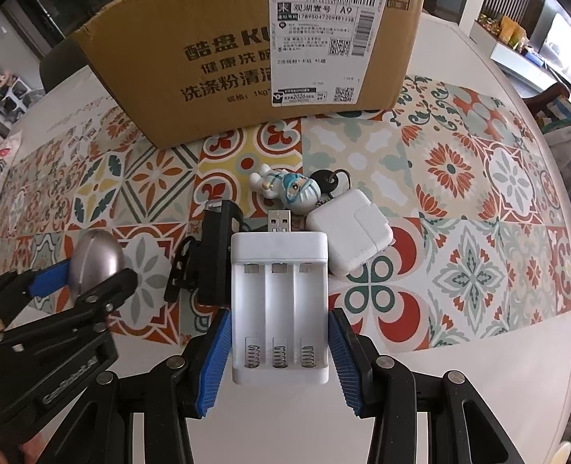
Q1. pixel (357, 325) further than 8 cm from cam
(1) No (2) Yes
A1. 2

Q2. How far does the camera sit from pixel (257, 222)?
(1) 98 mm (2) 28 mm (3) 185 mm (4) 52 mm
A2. 3

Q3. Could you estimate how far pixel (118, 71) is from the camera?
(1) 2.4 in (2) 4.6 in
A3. 2

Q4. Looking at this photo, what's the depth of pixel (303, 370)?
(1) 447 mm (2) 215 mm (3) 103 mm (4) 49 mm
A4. 3

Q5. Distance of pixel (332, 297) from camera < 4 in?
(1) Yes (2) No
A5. 2

